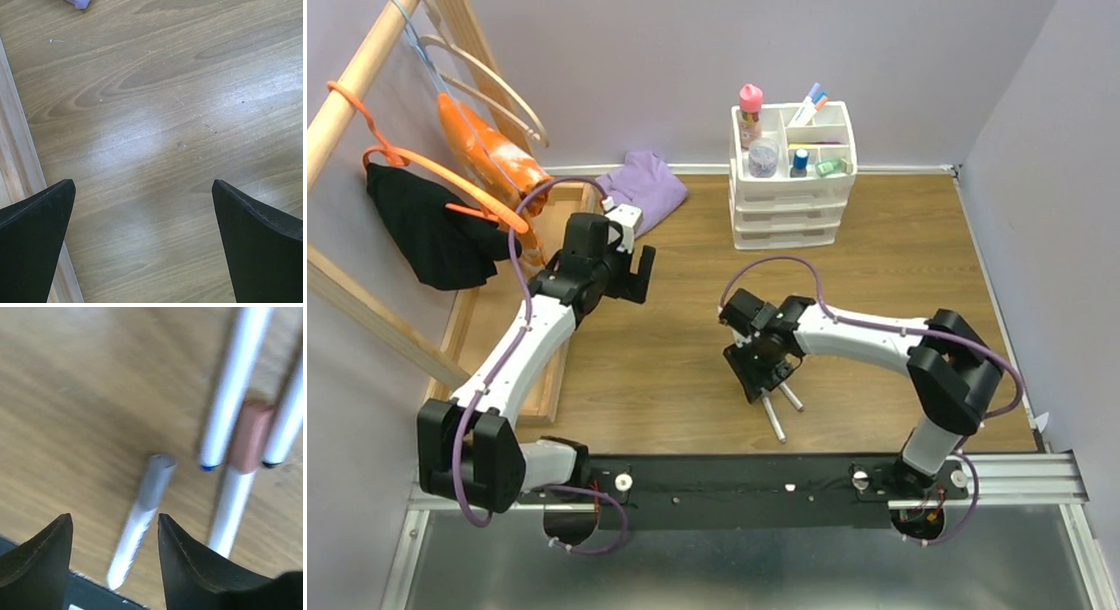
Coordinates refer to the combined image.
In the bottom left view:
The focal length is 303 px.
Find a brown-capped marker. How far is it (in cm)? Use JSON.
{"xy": [241, 468], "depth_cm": 13.7}
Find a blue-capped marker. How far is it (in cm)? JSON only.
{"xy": [234, 380], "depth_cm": 11.3}
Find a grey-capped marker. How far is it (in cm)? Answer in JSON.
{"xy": [140, 515], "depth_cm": 16.9}
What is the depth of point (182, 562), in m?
0.09
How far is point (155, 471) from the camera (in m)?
0.15
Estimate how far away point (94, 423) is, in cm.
14.6
